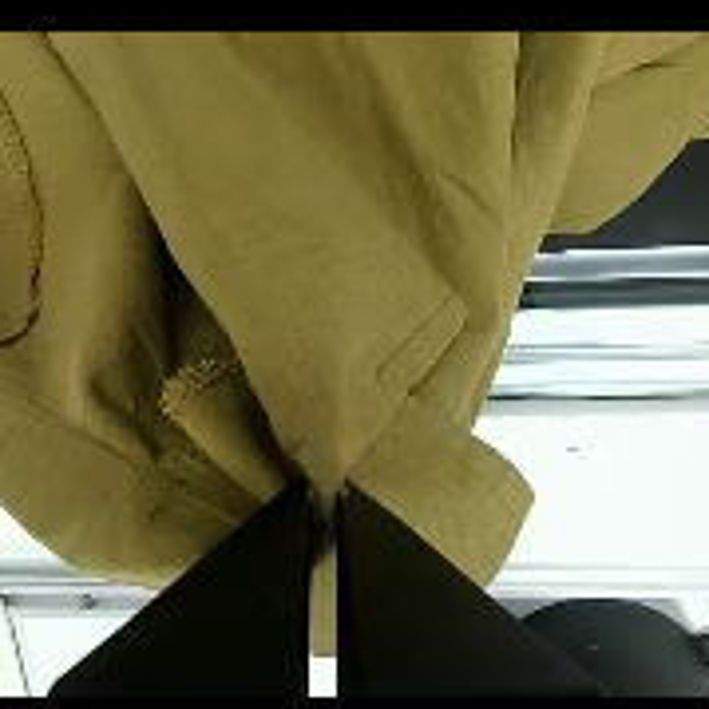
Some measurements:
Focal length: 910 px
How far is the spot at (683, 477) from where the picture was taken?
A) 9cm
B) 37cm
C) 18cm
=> B
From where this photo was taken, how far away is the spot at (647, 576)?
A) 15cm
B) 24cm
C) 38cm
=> C
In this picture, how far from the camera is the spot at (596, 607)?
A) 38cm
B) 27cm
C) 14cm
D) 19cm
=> A
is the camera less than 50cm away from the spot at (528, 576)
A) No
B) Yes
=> B
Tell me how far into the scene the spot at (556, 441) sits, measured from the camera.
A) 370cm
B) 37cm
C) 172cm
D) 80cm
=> B
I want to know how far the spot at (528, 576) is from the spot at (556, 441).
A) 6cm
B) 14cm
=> A
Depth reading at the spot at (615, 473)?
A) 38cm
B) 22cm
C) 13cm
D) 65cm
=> A
